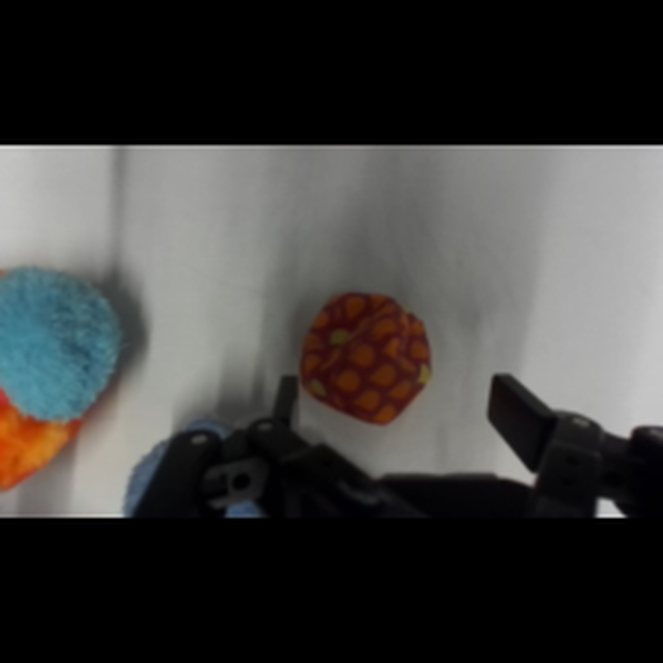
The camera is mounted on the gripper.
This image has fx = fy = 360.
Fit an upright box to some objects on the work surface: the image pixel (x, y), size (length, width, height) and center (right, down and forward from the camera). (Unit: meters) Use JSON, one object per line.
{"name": "orange fabric object", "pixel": [368, 359], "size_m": [0.059, 0.057, 0.057], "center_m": [0.017, 0.011, 0.187]}

